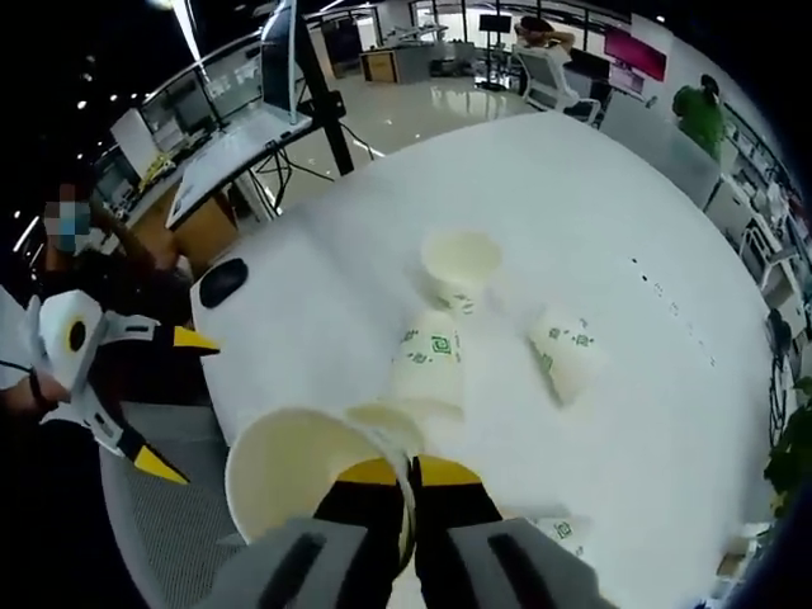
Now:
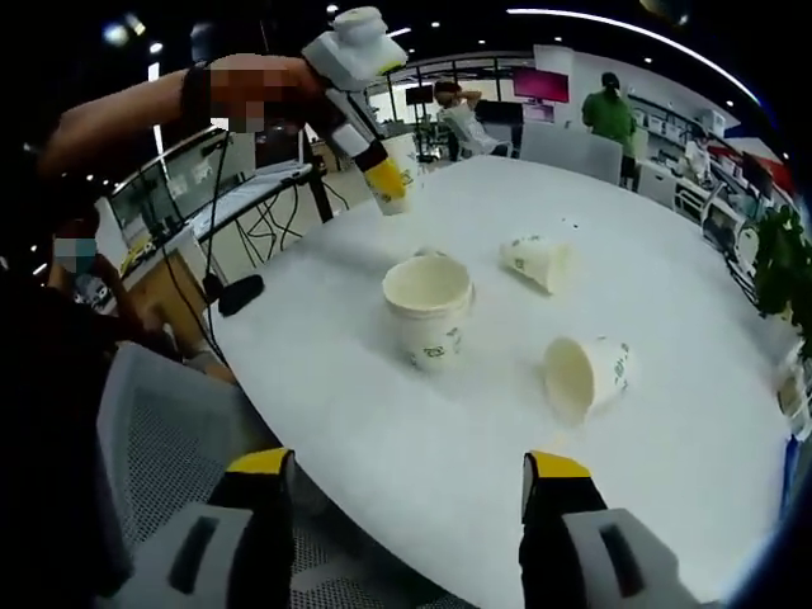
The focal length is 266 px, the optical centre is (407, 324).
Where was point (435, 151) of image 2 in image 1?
[504, 81]
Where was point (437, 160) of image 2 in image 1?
[504, 90]
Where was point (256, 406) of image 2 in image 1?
[229, 439]
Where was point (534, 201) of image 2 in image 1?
[605, 209]
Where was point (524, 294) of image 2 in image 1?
[534, 393]
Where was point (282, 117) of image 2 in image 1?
moved
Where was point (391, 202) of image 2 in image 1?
moved
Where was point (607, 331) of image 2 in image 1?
[599, 470]
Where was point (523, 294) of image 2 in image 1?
[532, 392]
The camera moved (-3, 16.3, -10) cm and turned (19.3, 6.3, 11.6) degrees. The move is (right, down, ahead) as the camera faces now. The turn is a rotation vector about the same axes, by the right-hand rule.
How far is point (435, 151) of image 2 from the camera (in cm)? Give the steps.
Match in image 1: (504, 81)
Lens distortion: too large to triangulate
Depth ≈ 394.1 cm
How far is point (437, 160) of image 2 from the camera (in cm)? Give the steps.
Match in image 1: (504, 90)
Lens distortion: too large to triangulate
Depth ≈ 370.4 cm
